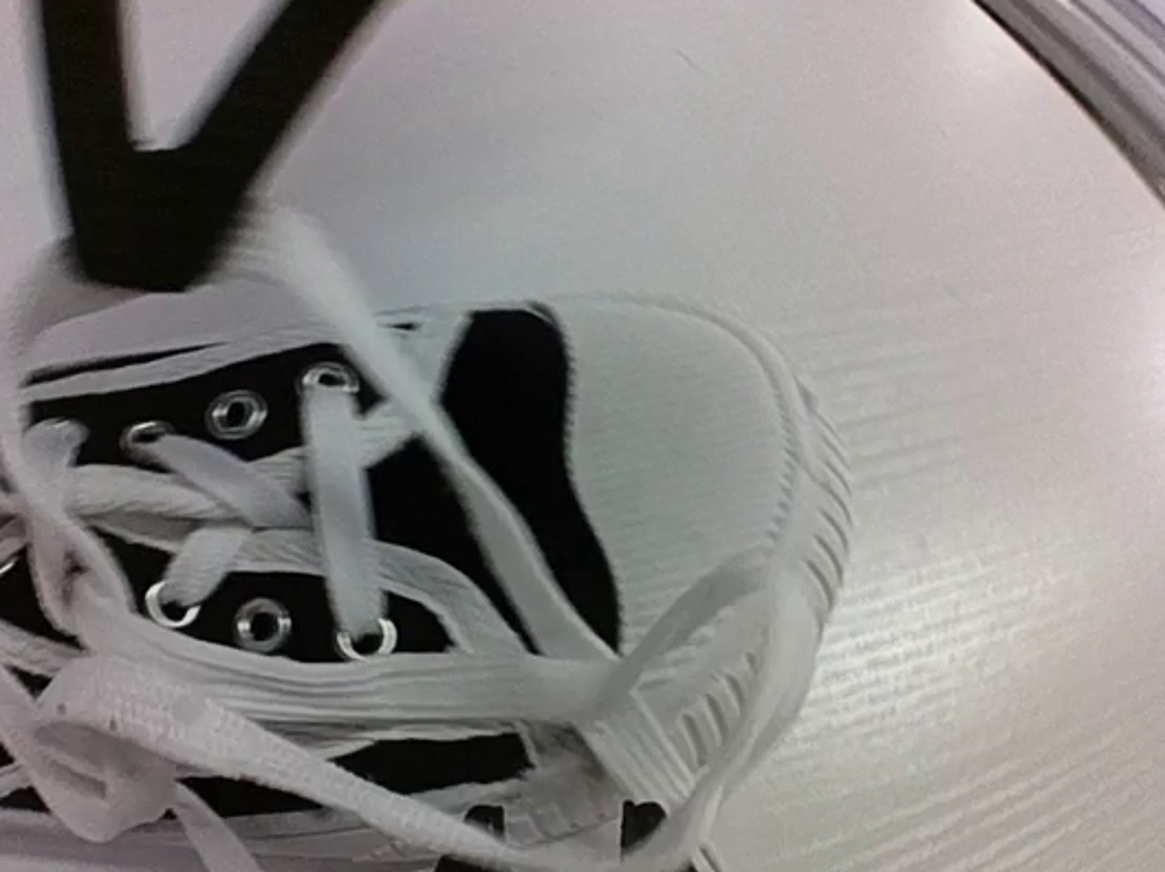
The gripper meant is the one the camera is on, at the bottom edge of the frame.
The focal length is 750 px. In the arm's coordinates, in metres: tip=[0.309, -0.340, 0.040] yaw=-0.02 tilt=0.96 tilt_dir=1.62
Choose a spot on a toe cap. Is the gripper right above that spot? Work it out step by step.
Toe cap: pixel (690, 454)
Spot straight below the gripper: (573, 840)
Error right in the image ≈ 0.019 m
Error up in the image ≈ 0.056 m
Image right, in the arm's axes = (cos(yaw), sin(yaw)) = (cos(-0.02), sin(-0.02)) = (1.000, -0.020)
Image up, in the arm's axes = (-sin(yaw), cos(yaw)) = (0.020, 1.000)
Move = error right × image right + error up × image up = 0.019 × (1.000, -0.020) + 0.056 × (0.020, 1.000) = (0.020, 0.056) m
Goal = tip + move = (0.309, -0.340) + (0.020, 0.056) = (0.329, -0.284) m
Distance to move = √(0.020² + 0.056²) = 0.059 m
Lined up (within 0.02 m)? 0.059 ≥ 0.02, so no
